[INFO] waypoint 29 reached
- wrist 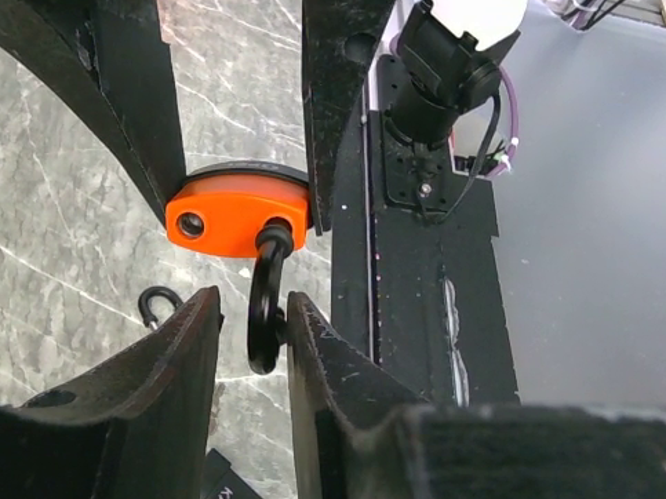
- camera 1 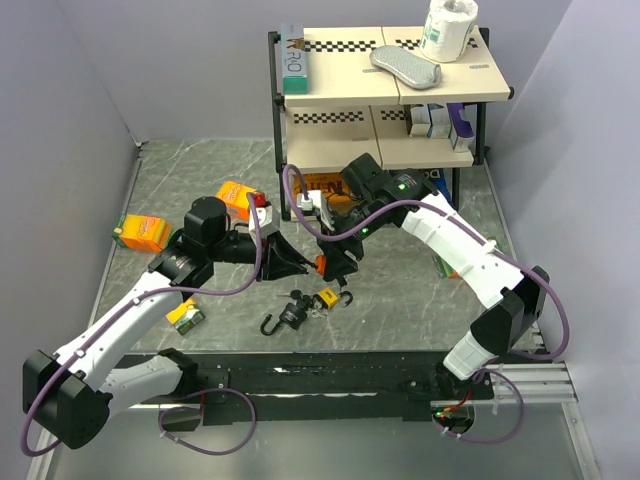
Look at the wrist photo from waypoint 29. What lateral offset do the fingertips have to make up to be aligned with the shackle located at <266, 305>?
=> right: 0.4cm
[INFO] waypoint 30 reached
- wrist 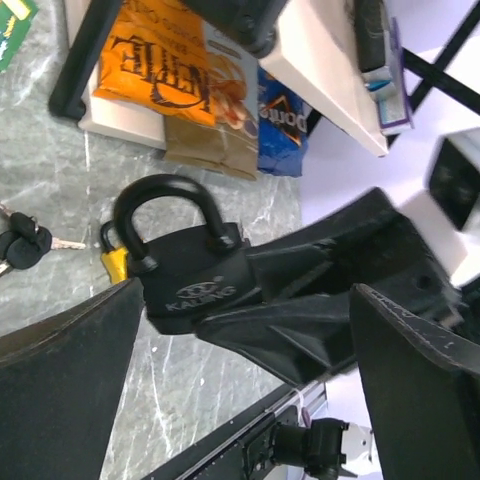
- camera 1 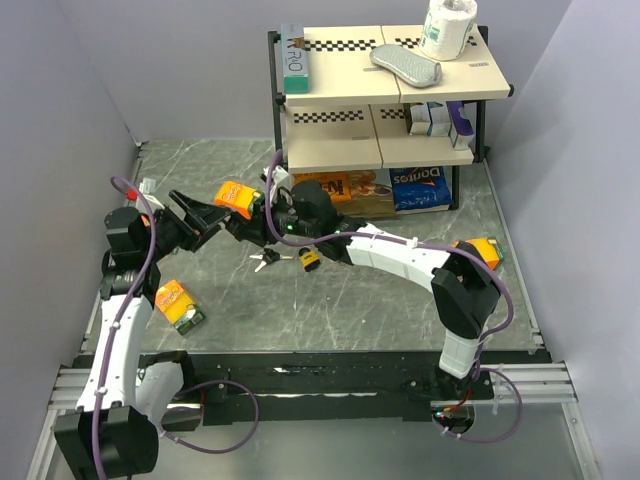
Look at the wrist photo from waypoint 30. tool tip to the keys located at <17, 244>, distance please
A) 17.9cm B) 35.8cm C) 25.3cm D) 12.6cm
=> C) 25.3cm
